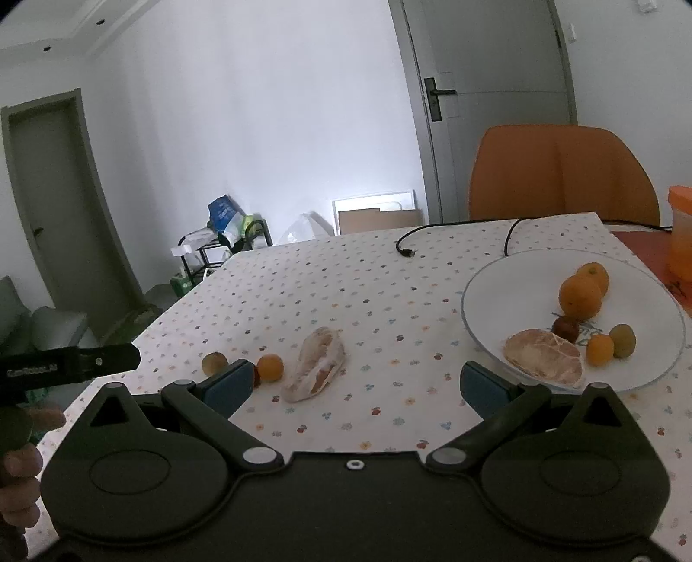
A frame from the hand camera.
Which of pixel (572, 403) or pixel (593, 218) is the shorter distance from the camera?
pixel (572, 403)
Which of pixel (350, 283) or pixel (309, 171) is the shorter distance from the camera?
pixel (350, 283)
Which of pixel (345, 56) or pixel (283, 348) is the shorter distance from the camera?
pixel (283, 348)
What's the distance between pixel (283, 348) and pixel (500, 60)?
165.5 cm
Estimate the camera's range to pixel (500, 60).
118.0 cm
